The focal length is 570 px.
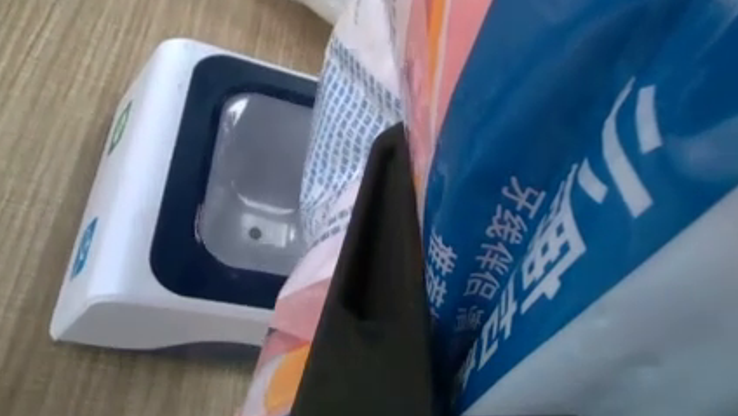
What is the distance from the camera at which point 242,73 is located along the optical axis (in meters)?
0.186

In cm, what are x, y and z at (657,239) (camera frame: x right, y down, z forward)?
(2.6, 0.3, 5.1)

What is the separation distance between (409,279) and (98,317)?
0.120 m

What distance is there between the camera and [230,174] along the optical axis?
0.169 meters

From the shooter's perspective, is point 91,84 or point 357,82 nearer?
point 357,82

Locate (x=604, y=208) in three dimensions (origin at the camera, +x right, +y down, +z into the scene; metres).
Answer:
(0.023, 0.000, 0.054)

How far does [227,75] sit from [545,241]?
0.145 metres

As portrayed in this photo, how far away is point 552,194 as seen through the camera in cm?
6.2

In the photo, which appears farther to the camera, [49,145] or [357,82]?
[49,145]

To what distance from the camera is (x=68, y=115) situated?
0.208m

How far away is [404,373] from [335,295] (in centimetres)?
1.6

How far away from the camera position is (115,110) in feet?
0.718

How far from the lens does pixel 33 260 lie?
18.5 cm

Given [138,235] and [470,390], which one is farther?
[138,235]

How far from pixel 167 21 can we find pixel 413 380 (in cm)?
22.4

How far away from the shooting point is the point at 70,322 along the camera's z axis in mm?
167

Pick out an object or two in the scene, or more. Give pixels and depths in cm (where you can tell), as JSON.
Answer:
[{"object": "packet", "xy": [648, 145]}, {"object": "scanner", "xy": [169, 223], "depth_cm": 15.5}]

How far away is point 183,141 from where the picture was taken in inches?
6.56
